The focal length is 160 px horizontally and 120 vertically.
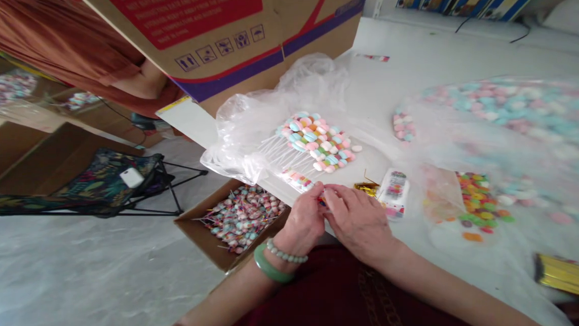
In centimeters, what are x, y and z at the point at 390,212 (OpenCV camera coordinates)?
(21.3, 13.7, 32.3)

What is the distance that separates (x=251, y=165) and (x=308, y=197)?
0.15 metres

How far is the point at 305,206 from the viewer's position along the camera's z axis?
0.27 m

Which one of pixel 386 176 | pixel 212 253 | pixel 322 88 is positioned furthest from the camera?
pixel 212 253

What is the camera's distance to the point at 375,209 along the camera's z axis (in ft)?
0.79

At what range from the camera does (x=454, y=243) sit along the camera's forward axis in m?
0.28

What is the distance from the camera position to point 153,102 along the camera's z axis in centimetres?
71.8

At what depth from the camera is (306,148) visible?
37.0cm

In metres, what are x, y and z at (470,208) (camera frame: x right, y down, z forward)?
(0.365, 0.123, 0.289)

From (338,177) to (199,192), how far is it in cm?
105.6

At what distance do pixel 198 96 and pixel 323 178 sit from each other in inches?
14.75

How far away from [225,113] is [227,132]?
77mm

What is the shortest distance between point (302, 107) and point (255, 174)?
0.29 m

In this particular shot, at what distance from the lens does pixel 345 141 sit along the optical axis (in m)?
0.38

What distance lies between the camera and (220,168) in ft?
1.36

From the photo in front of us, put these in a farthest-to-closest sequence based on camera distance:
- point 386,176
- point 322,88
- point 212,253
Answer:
point 212,253
point 322,88
point 386,176

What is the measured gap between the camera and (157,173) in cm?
90.0

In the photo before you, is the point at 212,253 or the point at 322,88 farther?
the point at 212,253

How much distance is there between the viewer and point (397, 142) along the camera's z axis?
389 mm

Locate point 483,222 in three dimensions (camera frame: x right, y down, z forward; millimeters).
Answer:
(383, 158, 281)

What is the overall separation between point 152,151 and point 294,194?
4.907 ft
